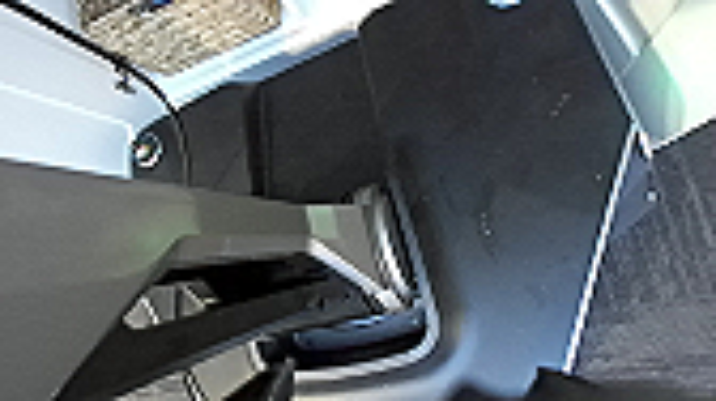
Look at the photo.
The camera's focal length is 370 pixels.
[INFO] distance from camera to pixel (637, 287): 572 mm
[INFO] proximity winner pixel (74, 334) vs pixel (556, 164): Pixel (74, 334)
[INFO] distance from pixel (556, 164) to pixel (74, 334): 396 mm
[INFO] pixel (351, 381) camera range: 398 mm
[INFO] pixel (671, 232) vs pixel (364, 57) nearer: Pixel (364, 57)
